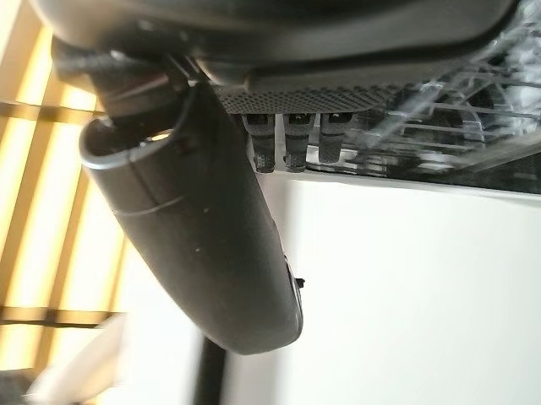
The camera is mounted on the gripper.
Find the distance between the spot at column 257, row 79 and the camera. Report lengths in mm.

around 61 millimetres

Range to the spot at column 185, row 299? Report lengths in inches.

around 2.8 inches

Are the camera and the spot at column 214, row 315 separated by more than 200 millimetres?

no

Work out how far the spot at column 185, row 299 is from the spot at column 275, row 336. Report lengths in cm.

around 3.4 centimetres

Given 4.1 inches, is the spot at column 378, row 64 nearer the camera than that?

yes

